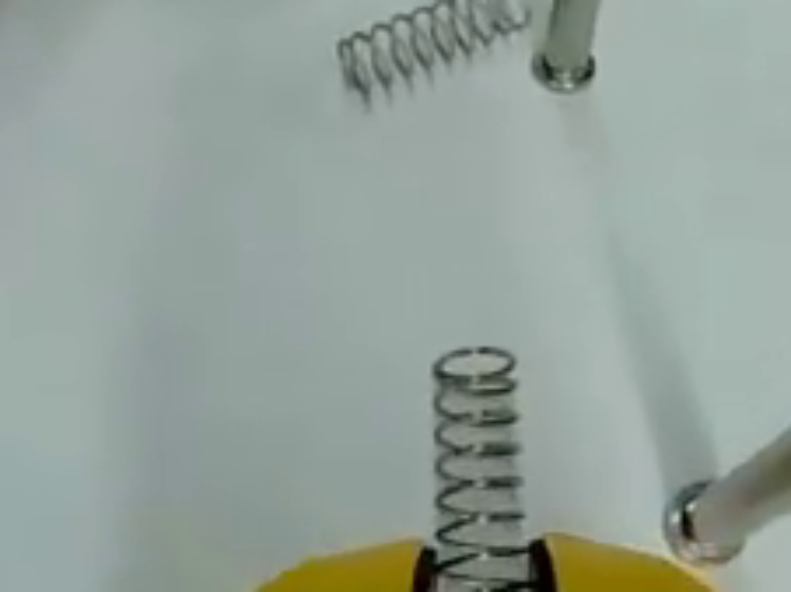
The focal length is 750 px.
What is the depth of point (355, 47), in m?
0.19
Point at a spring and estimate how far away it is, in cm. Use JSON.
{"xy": [477, 439], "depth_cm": 13.5}
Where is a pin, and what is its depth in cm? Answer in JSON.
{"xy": [778, 478], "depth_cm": 8.9}
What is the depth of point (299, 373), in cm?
14.2
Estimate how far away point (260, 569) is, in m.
0.12
